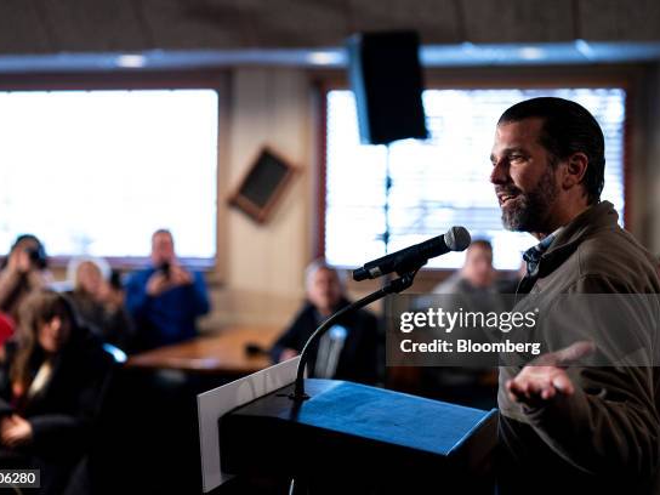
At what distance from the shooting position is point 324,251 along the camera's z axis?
552 centimetres

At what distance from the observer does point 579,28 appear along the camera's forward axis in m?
4.39

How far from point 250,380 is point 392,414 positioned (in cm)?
21

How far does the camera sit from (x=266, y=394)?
1.29 metres

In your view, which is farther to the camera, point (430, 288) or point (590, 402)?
point (430, 288)

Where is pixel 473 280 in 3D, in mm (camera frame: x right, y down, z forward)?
(764, 177, 4569)

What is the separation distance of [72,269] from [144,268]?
1.53ft

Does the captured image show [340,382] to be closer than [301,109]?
Yes

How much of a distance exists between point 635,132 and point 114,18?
3368 millimetres

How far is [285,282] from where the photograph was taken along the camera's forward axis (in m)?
5.49

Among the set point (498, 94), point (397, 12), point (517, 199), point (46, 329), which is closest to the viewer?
point (517, 199)

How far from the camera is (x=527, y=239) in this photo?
4416 mm

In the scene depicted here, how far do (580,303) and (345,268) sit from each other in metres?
4.33

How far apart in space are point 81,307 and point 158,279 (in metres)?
0.58

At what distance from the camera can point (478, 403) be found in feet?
14.1

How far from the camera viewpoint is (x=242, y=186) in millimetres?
5478

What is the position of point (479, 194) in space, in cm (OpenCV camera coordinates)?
(91, -32, 522)

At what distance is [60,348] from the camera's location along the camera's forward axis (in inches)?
123

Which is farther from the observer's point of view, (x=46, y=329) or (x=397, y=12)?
(x=397, y=12)

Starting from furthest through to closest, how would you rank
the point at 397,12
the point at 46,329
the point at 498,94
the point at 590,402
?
the point at 498,94 > the point at 397,12 > the point at 46,329 > the point at 590,402

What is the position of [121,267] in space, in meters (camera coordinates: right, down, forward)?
(-1.36, 0.13, 5.61)

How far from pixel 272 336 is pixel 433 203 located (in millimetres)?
1295

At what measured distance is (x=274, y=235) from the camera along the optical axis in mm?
5508
